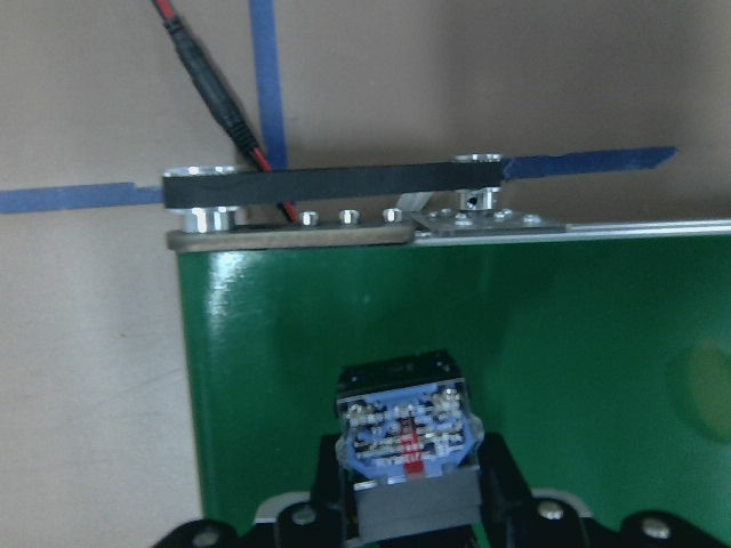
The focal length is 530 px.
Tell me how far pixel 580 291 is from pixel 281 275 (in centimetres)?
10.3

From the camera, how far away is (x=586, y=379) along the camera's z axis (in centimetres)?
19.1

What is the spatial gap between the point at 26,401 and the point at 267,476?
0.467 ft

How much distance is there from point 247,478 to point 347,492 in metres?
0.066

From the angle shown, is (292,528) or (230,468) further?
(230,468)

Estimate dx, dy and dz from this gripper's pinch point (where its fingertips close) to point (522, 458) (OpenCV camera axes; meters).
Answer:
(0.044, 0.010, 0.034)

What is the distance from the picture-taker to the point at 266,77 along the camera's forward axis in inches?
8.96

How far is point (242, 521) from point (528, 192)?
0.608 feet

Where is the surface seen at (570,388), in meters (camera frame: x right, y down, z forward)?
(0.073, 0.041, 0.191)

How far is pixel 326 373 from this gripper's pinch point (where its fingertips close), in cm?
4.2

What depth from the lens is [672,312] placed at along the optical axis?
7.43 inches

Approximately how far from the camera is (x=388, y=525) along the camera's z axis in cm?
12.8

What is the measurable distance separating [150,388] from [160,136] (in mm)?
118

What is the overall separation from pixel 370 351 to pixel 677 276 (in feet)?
0.365

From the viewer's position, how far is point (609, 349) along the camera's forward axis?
189mm

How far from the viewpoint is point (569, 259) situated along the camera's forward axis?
0.181m

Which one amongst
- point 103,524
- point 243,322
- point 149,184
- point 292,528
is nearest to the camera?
point 292,528

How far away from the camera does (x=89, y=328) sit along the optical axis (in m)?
0.245

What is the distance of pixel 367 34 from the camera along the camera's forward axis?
0.748 feet

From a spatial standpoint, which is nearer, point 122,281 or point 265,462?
point 265,462

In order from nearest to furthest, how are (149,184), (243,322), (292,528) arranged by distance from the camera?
(292,528) → (243,322) → (149,184)

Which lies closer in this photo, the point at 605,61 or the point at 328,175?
the point at 328,175

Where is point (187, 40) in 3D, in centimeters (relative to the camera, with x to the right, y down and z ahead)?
(-7.5, -9.8, 22.0)

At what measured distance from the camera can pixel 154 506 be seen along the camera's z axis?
0.269 meters

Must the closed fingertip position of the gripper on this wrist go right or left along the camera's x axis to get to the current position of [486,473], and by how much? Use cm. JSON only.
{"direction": "right", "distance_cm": 1.8}

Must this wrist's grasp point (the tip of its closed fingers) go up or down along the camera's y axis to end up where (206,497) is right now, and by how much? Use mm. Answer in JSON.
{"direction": "down", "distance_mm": 22}

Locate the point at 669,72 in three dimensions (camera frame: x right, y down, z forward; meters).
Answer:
(0.139, -0.094, 0.244)
